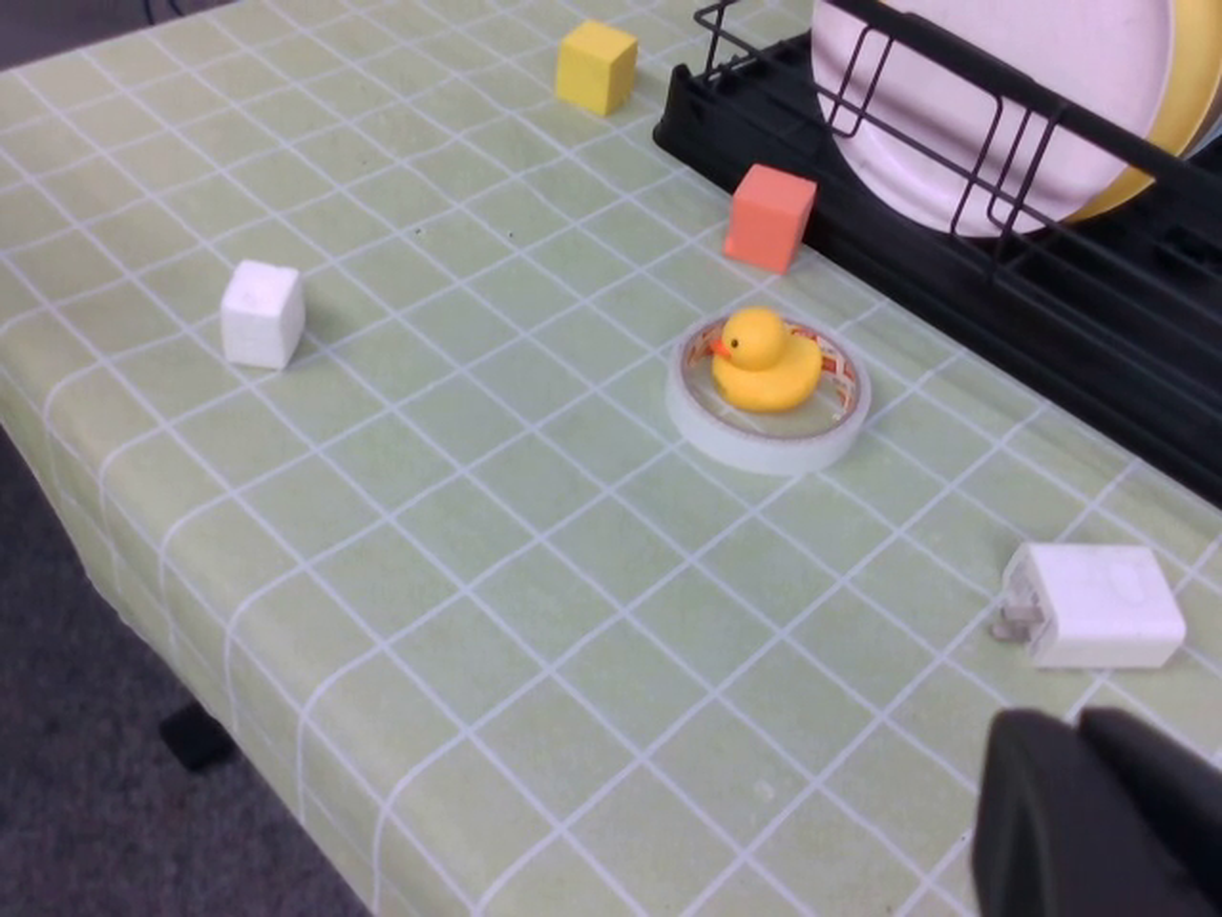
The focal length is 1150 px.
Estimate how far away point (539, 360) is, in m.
0.527
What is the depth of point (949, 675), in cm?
44.6
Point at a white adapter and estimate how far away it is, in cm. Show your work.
Location: (1093, 602)
Opposite edges: (998, 603), (1179, 609)
Size in pixels = √((1179 - 998)² + (609 - 603)²) = 181 px
Physical size ≈ 6.8 cm
Distance = focal length · physical size / size in pixels = 1150 · 6.8 / 181 = 43.2 cm
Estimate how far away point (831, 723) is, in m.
0.427
